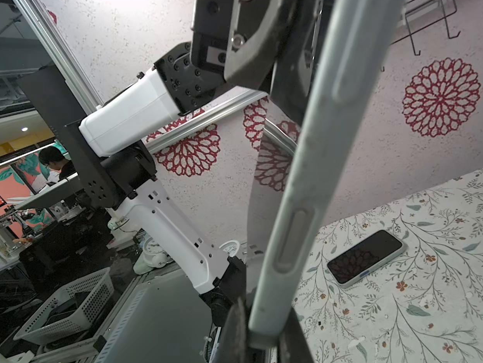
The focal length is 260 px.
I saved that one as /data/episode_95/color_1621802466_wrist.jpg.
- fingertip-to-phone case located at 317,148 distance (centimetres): 7
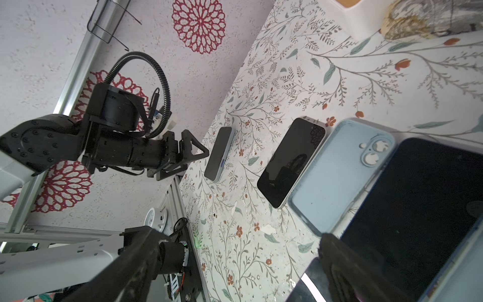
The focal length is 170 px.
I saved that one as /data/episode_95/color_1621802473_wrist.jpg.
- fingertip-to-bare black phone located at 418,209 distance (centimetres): 19
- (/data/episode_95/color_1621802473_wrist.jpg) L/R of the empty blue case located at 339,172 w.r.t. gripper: right
